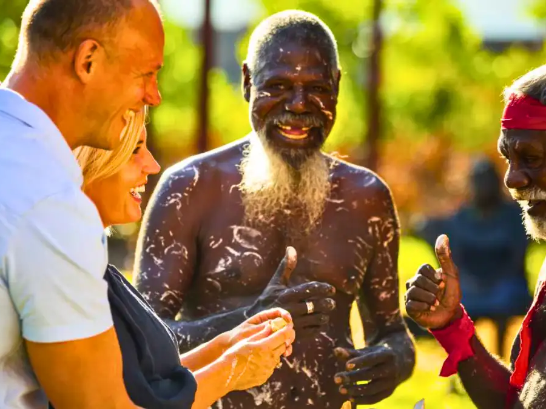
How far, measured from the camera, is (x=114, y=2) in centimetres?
221

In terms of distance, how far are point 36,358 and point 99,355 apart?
5.0 inches

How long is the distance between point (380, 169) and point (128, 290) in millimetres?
11951

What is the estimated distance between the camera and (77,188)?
2036 mm

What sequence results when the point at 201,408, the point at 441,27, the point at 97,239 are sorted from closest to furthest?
the point at 97,239 < the point at 201,408 < the point at 441,27

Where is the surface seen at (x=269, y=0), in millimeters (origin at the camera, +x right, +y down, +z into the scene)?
(-62, -3205, 16128)

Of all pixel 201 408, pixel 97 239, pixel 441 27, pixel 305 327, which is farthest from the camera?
pixel 441 27

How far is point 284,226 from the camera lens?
375cm

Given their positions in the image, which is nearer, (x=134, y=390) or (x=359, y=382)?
(x=134, y=390)

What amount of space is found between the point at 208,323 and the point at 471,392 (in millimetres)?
890

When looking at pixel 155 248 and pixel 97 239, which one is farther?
pixel 155 248

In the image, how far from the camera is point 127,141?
245 centimetres

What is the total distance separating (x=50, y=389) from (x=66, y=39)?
28.8 inches

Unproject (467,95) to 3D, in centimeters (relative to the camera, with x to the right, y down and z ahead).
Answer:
(383, -215, 2036)

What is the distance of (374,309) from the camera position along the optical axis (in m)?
3.81

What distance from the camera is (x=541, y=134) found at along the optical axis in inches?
125

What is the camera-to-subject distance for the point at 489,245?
8.23 metres

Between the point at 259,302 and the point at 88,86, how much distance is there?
4.27ft

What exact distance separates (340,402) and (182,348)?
61 centimetres

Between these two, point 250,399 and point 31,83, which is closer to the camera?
point 31,83

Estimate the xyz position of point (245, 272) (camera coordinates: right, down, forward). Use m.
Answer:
(-0.10, 0.24, 3.64)

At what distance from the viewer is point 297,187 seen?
12.3ft

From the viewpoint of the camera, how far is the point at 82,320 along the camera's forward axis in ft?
6.69
